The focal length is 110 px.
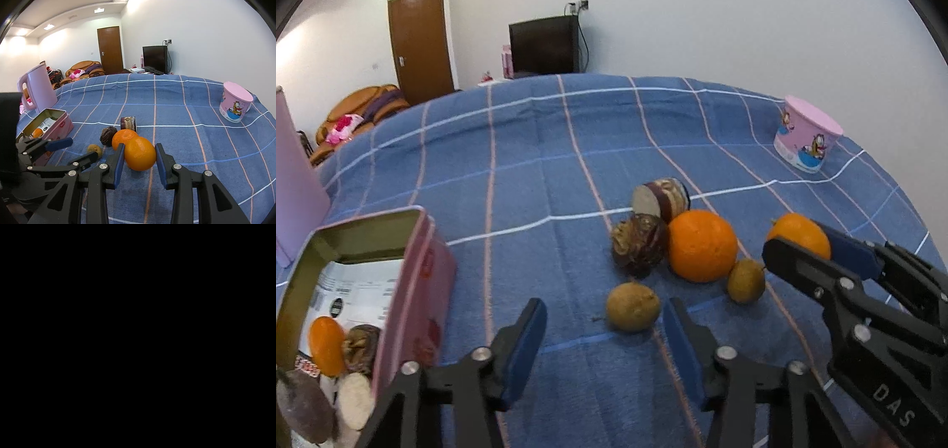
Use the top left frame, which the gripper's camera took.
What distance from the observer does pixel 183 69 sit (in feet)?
4.013

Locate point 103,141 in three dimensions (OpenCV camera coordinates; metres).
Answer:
(-0.062, 0.040, 0.175)

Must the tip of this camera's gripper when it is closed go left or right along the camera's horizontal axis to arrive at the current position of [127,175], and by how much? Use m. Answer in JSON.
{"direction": "left", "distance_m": 0.019}

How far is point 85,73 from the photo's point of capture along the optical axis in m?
2.830

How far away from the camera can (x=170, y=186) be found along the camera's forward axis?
6.2cm

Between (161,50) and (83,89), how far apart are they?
1397 mm

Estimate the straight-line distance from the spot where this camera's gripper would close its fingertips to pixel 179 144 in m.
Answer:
0.087

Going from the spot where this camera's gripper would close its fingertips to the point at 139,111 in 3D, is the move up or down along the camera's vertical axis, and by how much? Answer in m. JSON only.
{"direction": "up", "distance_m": 0.054}

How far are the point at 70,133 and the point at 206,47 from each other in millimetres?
1275

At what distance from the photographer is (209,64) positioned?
0.810m

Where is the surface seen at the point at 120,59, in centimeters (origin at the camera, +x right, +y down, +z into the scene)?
(-78.0, -240.1, 381.0)

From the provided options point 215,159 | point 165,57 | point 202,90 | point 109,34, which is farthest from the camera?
point 109,34

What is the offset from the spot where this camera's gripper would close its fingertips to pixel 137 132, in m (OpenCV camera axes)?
(-0.004, -0.008, 0.084)

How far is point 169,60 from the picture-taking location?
54.23 inches

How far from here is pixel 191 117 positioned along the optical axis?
0.773 feet

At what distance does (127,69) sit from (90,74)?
161.6cm

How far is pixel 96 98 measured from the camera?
34.4cm

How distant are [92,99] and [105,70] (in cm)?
412.3

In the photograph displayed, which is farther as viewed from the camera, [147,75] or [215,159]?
[147,75]

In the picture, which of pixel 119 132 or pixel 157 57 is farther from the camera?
pixel 157 57

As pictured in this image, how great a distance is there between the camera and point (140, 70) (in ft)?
6.565

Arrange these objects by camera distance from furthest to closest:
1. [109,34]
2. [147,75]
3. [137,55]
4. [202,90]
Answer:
[109,34], [137,55], [147,75], [202,90]

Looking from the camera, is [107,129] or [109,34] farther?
[109,34]

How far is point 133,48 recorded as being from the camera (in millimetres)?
2655

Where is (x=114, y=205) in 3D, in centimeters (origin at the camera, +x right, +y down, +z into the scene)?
(-3.2, 11.4, 10.3)

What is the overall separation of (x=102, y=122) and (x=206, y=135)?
23.6 cm

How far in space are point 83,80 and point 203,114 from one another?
465 mm
